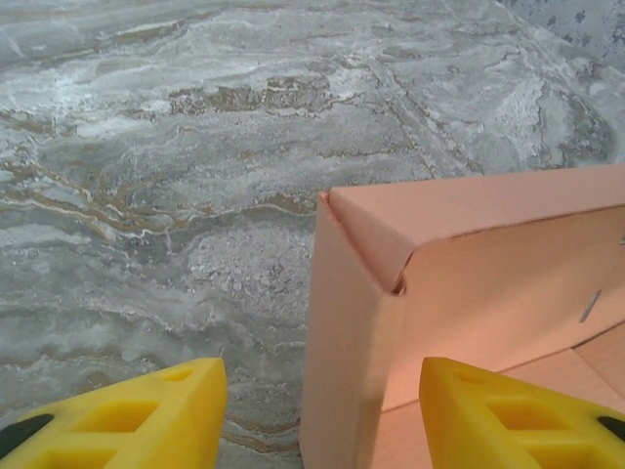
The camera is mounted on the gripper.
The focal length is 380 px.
(1) Does the camera see the end wall at (347, 332) from a shorter distance than pixel (224, 75)?
Solution: yes
(2) Does the camera see pixel (20, 25) from a shorter distance than pixel (284, 411)?
Solution: no
(3) Does the camera see pixel (363, 430) from a shorter distance than pixel (190, 240)?
Solution: yes
(4) Does the camera see pixel (74, 188) from a shorter distance than pixel (148, 352)?
Solution: no
